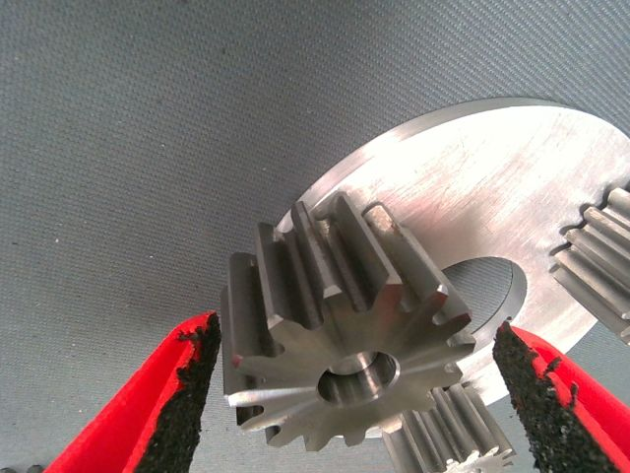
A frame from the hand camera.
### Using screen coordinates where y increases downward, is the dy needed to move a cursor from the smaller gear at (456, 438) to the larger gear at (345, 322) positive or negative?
negative

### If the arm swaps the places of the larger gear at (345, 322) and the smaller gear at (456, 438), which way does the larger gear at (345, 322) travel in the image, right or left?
right

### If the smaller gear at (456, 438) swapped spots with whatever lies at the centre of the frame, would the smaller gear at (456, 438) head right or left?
left

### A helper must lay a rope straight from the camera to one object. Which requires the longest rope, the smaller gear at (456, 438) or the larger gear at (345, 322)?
the smaller gear

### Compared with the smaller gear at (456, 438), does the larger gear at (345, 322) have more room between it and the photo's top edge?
no

